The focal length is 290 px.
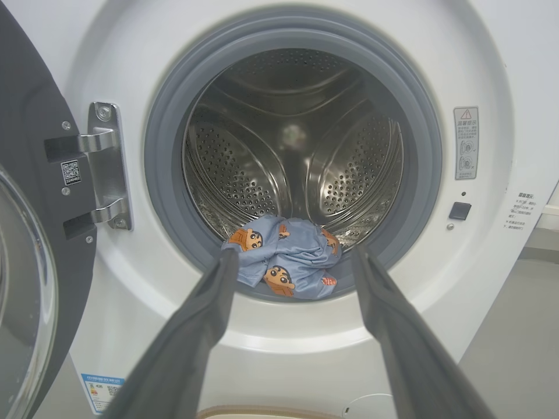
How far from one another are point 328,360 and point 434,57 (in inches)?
16.14

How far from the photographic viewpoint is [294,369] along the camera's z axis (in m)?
0.421

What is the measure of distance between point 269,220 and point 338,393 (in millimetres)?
307

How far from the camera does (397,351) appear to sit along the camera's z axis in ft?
0.211

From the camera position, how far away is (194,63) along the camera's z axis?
282mm

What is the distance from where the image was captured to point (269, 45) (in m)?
0.273

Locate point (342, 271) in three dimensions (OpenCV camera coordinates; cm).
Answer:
(8.7, 8.6, 38.4)

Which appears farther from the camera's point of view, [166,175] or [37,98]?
[166,175]

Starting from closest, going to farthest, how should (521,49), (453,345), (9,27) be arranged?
1. (9,27)
2. (521,49)
3. (453,345)

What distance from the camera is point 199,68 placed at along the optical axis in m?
0.281

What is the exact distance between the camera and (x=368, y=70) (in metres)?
0.273

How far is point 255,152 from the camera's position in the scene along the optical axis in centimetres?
67.1

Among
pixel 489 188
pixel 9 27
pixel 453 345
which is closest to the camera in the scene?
pixel 9 27

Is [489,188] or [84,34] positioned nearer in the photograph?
[84,34]

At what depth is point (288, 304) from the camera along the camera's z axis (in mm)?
397

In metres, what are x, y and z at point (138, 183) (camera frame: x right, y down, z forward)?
(-0.155, -0.029, 0.330)

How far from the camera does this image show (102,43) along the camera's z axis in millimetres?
273

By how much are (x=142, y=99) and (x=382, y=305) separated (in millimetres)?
308

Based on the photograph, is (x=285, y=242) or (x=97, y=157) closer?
(x=97, y=157)

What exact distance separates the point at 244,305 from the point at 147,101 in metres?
0.274

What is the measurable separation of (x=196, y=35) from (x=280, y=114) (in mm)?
364

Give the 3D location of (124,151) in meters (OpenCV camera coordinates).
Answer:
(-0.163, -0.061, 0.316)

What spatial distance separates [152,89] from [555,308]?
137.8cm
